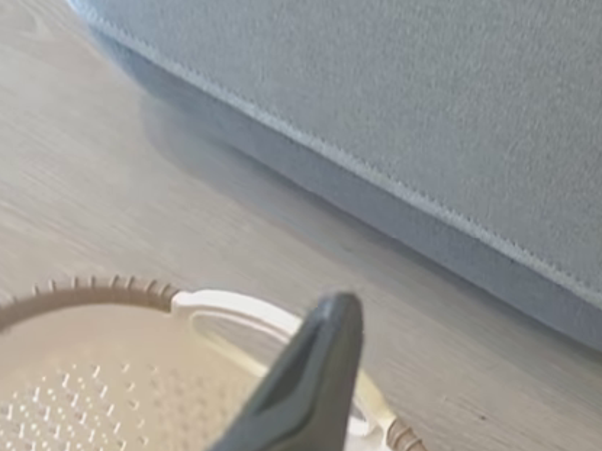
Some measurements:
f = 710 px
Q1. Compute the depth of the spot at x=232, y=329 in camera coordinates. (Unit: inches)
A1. 13.1 inches.

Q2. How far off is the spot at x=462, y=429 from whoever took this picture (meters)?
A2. 0.466 meters.

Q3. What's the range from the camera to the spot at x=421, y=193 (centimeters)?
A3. 44.1 centimeters.

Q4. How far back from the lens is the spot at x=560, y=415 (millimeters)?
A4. 472 millimeters.

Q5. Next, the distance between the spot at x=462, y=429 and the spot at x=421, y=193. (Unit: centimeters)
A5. 16.2 centimeters.

